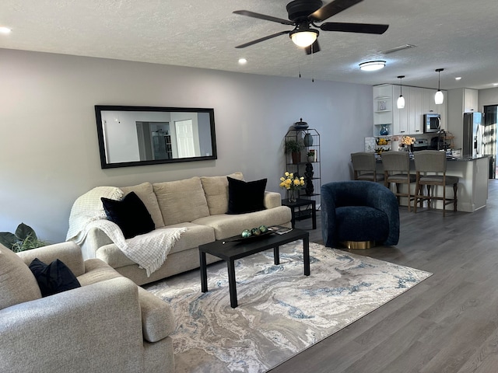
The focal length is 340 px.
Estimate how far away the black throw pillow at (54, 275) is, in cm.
206.4
